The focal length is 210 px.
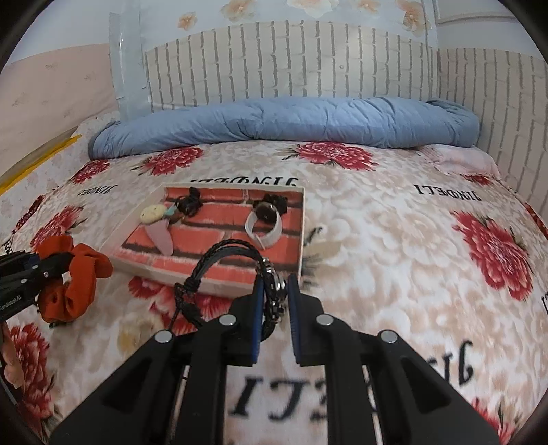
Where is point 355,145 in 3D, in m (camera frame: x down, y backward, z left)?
(-0.299, -0.718, -0.304)

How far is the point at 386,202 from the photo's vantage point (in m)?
0.403

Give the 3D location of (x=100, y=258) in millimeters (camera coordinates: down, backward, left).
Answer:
(32, -147, 165)

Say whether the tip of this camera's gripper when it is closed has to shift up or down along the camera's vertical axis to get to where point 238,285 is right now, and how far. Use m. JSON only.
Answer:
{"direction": "down", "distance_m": 0.032}

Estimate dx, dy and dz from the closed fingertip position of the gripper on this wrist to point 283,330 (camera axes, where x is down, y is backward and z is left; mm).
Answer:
(84, -89, -9)

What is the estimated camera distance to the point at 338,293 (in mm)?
251

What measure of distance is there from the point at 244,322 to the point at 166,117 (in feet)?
3.404

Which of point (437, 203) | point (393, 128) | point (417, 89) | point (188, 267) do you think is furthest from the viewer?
point (417, 89)

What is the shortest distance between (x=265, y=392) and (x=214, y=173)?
516mm

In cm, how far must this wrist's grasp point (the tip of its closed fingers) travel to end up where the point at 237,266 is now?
17.4

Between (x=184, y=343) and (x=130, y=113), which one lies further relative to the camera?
(x=130, y=113)

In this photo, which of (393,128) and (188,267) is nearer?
(188,267)

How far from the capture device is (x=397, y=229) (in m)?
0.330

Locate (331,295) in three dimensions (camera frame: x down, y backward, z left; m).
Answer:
(0.090, -0.250, -0.072)

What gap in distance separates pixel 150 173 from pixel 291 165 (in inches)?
17.98

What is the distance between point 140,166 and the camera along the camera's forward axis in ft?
2.188

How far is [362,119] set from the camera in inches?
26.81

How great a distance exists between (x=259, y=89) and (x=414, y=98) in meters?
0.944

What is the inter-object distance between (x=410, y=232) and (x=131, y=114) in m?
1.627

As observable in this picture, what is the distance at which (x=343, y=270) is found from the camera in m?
0.279

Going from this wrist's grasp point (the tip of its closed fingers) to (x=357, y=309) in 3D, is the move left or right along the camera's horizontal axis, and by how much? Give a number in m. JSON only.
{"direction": "right", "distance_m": 0.099}

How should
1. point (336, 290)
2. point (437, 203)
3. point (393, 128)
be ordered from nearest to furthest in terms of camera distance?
1. point (336, 290)
2. point (437, 203)
3. point (393, 128)

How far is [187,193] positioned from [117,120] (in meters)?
1.188

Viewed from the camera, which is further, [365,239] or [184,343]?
[365,239]

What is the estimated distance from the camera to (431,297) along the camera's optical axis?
8.56 inches

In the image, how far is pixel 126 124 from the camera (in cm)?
83.4

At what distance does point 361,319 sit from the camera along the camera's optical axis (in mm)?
215
